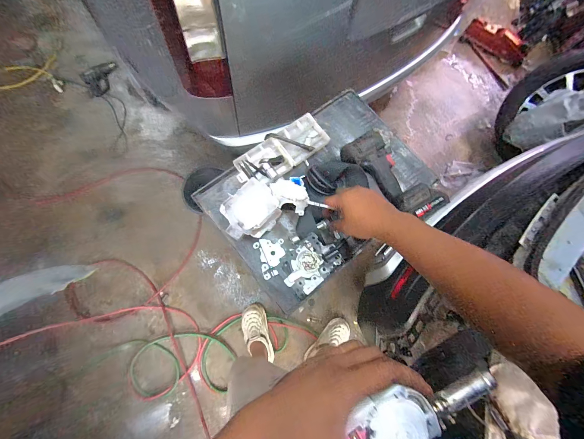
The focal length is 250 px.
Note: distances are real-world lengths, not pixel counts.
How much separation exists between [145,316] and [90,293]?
308mm

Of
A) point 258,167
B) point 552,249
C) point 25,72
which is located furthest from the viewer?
point 25,72

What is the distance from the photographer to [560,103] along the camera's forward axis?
121.1cm

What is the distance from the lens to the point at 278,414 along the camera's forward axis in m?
0.221

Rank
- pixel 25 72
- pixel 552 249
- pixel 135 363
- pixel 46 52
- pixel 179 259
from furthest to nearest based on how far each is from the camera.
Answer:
pixel 46 52 > pixel 25 72 > pixel 179 259 > pixel 135 363 > pixel 552 249

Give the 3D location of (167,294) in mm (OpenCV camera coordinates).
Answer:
(-646, 387, 1303)

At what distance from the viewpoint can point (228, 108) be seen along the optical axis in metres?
1.063

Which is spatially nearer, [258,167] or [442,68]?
[258,167]

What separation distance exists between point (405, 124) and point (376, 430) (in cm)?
184.2

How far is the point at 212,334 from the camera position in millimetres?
1260

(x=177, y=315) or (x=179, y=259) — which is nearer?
(x=177, y=315)

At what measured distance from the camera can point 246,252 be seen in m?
0.528

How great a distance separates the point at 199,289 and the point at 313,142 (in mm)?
1086

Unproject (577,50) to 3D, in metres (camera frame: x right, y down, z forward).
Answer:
(1.812, -1.072, 1.598)

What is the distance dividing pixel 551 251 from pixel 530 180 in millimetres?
363

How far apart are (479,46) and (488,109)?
502mm

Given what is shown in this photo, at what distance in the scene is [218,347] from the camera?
49.30 inches

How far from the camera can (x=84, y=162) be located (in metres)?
1.678

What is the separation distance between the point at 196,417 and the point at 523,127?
2175 mm

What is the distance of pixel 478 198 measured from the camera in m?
1.048

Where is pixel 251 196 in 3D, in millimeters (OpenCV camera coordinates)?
(-84, -47, 518)

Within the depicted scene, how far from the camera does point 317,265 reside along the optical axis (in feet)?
1.469

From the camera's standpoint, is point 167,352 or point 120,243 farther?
point 120,243
